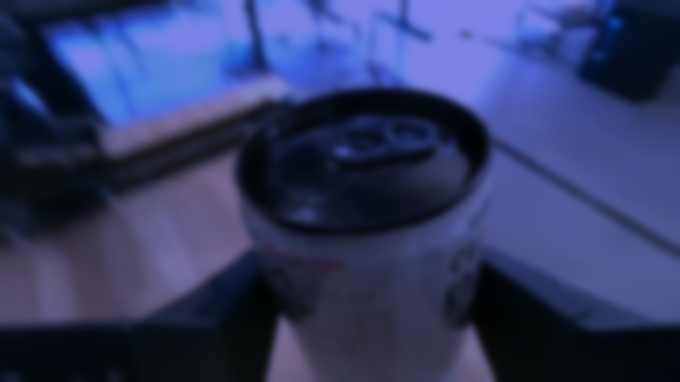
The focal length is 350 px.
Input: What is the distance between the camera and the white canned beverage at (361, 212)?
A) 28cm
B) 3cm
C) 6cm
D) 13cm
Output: C
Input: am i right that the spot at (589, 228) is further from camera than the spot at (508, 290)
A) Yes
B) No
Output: A
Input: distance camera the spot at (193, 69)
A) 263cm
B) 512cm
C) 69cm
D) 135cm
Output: A
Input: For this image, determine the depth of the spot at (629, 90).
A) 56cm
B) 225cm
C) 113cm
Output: B
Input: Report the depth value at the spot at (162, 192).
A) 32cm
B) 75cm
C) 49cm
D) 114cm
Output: C
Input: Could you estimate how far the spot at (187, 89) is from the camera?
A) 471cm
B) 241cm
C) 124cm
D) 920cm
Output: B
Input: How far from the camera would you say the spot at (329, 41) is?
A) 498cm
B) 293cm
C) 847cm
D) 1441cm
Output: B
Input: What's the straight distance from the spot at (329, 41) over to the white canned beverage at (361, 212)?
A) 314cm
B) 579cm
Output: A
